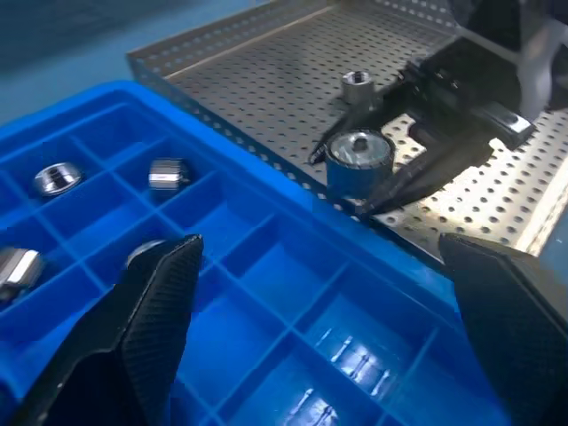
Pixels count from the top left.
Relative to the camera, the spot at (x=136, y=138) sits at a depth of 30.6cm.
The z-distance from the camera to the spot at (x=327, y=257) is 21.5cm.
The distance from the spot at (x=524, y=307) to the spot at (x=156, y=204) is 24.8cm.
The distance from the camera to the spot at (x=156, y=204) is 26.7cm.
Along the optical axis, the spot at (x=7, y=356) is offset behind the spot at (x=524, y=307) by 10.9cm.
